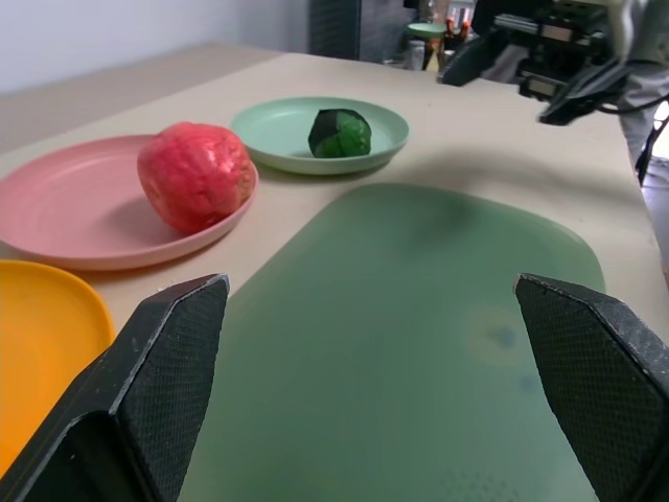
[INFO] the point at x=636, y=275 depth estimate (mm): 287
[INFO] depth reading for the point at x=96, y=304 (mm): 230
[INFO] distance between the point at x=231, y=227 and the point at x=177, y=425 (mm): 238
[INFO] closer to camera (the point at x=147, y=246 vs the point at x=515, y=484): point at x=515, y=484
